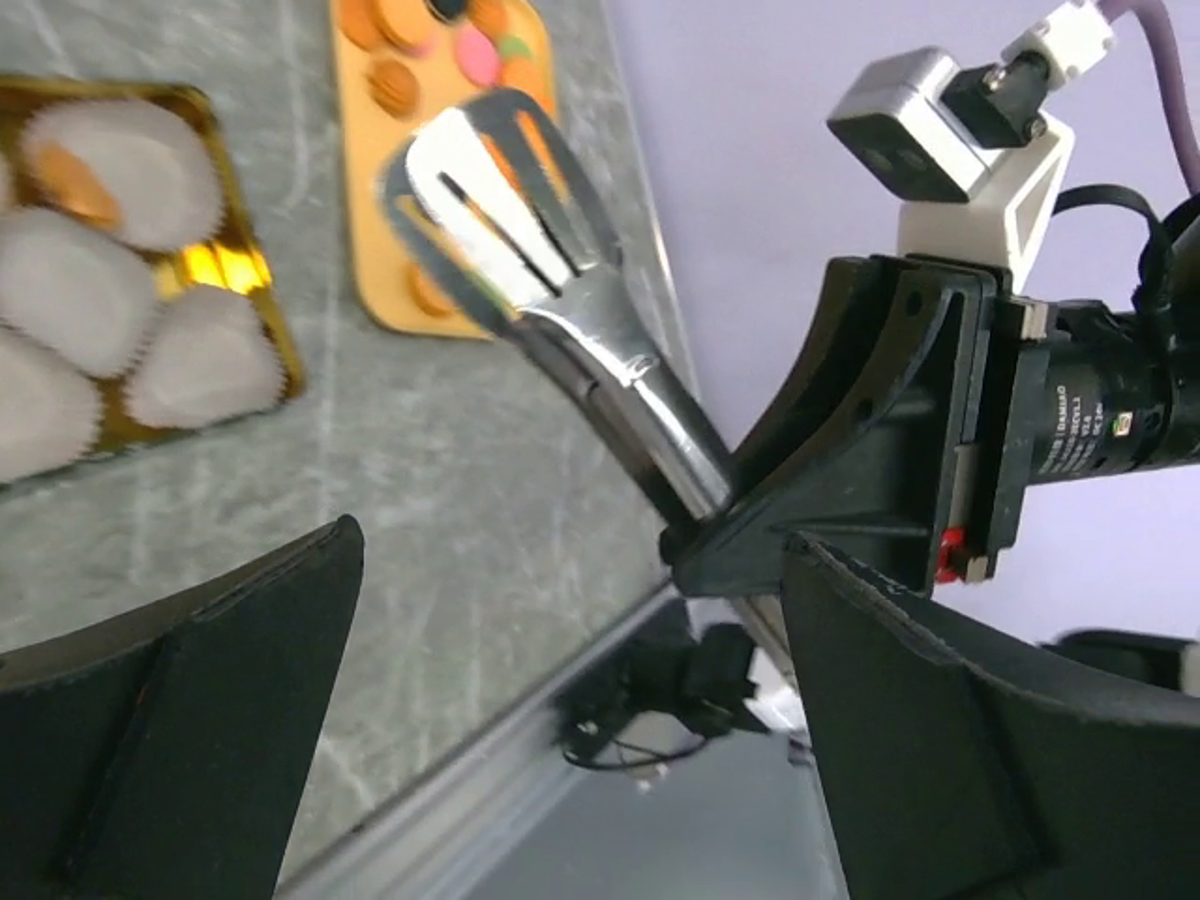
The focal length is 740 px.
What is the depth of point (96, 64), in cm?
38.7
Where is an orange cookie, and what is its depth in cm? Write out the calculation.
Location: (394, 85)
Edge pixels: (393, 59), (393, 115)
Apparent size = 115 − 59 = 56 px
Actual size ≈ 4.0 cm
Distance from the camera = focal length × actual size / apparent size = 740 × 4.0 / 56 = 52.9 cm
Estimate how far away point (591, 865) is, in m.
0.625
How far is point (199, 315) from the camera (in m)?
0.387
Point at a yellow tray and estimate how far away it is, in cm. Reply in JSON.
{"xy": [372, 135], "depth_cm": 51.4}
